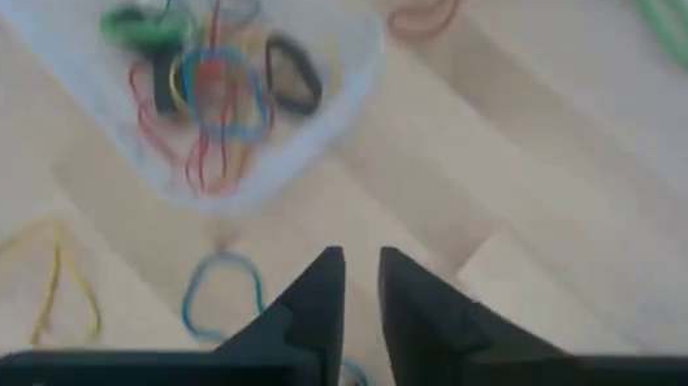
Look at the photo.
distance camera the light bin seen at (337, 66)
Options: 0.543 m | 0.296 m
0.296 m
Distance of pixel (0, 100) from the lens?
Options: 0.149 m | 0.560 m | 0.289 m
0.289 m
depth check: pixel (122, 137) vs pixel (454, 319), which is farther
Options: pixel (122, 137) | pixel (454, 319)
pixel (122, 137)
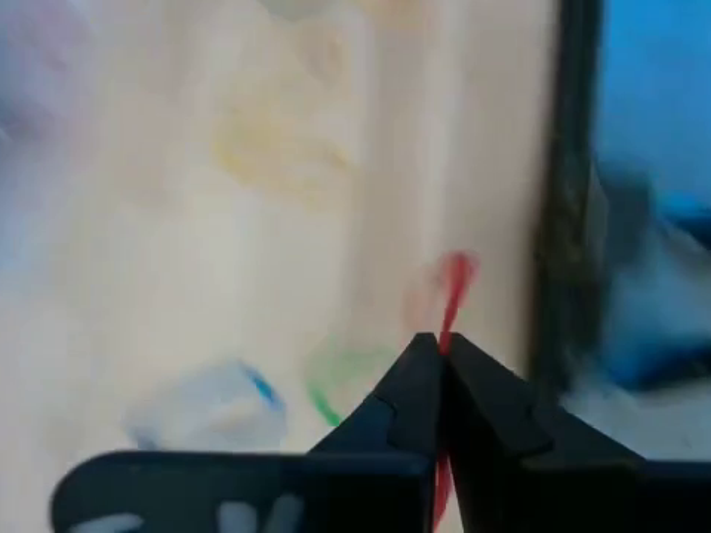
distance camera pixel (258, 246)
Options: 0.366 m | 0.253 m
0.253 m
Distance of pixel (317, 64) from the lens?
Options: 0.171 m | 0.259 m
0.259 m
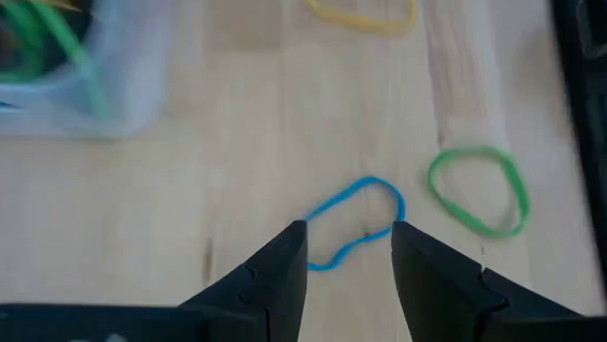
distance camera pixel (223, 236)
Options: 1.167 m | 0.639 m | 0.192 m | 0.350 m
0.192 m
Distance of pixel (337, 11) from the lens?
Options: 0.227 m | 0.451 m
0.227 m
